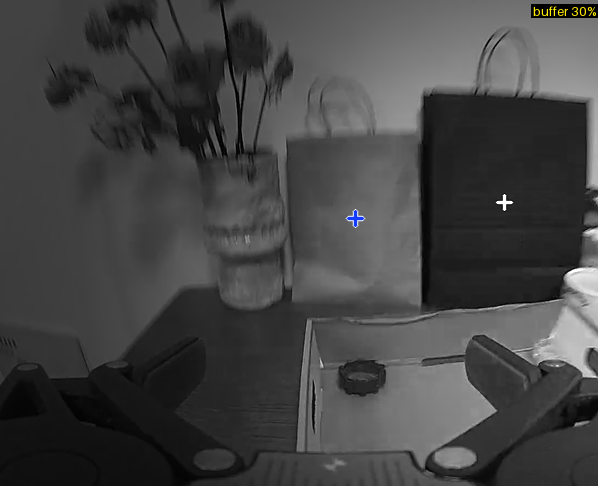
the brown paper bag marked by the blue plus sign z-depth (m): 0.616
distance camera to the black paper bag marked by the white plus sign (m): 0.530
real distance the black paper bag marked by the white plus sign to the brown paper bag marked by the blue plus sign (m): 0.224
